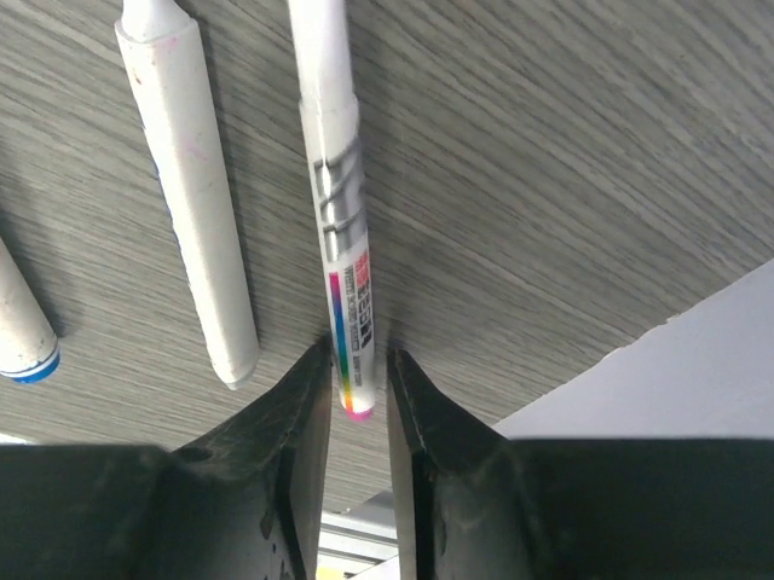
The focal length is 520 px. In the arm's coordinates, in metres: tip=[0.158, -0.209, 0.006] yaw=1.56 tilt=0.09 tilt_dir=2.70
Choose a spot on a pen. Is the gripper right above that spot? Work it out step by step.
Pen: pixel (328, 108)
Spot straight below the gripper: (355, 359)
Gap right in the picture: about -0.004 m
Gap up in the picture: about 0.079 m
Picture right, in the arm's axes = (cos(yaw), sin(yaw)) = (cos(1.56), sin(1.56)) = (0.011, 1.000)
Picture up, in the arm's axes = (-sin(yaw), cos(yaw)) = (-1.000, 0.011)
Move = gap right * picture right + gap up * picture up = -0.004 * (0.011, 1.000) + 0.079 * (-1.000, 0.011) = (-0.079, -0.003) m
New position = tip + move = (0.158, -0.209) + (-0.079, -0.003) = (0.079, -0.212) m
Length of the move = sqrt((-0.079)^2 + (-0.003)^2) = 0.079 m
Lined up (within 0.02 m)? 0.079 >= 0.02, so no
